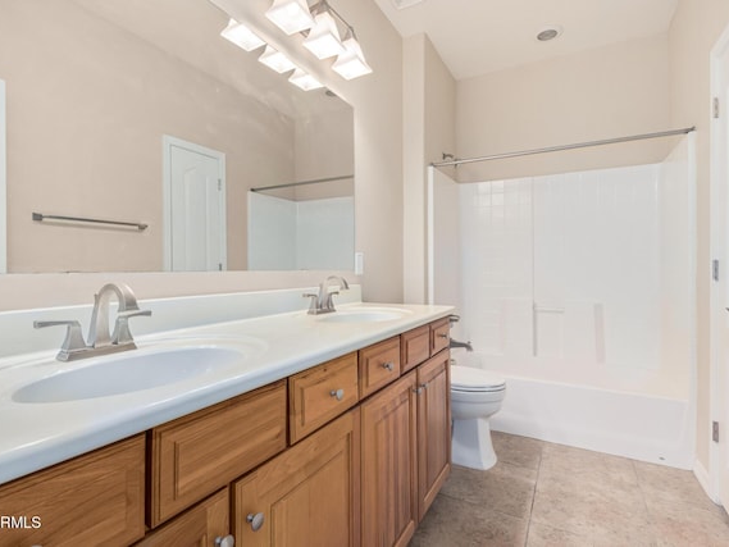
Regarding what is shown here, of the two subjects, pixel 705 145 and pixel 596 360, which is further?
pixel 596 360

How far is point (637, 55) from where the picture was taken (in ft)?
8.93

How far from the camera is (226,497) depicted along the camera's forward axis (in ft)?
2.12

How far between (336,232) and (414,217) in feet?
2.65

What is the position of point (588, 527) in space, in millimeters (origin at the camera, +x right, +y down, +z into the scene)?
(897, 1015, 1571)

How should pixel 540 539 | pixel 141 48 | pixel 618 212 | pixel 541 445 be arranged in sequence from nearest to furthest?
pixel 141 48
pixel 540 539
pixel 541 445
pixel 618 212

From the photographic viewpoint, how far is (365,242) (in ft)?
7.11

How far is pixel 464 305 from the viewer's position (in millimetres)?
3193

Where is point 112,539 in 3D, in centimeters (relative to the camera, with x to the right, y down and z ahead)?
(-31, 33, 48)

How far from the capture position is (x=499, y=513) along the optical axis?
1669mm

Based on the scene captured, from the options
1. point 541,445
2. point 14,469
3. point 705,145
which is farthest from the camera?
point 541,445

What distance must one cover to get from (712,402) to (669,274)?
1.02m

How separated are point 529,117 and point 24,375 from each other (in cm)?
335

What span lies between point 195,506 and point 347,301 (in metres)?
1.42

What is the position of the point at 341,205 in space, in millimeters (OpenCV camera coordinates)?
(-118, -346, 1984)

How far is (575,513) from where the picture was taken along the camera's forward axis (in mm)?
1661

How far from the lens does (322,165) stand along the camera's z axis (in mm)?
1893

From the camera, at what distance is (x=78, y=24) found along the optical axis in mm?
969

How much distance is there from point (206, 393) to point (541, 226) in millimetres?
2911

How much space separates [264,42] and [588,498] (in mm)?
2378

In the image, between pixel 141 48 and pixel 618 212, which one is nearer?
pixel 141 48

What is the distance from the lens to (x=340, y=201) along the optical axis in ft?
6.48

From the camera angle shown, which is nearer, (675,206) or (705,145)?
(705,145)
